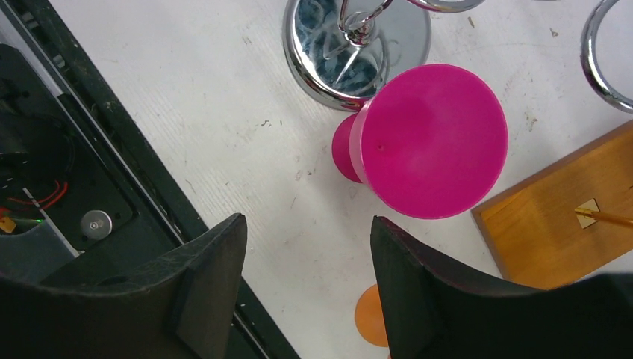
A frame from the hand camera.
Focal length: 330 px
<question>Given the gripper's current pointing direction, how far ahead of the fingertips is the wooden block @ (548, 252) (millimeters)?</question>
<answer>Something like 76 mm.</answer>
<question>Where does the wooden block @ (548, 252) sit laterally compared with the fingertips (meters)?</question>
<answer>0.251 m to the right.</answer>
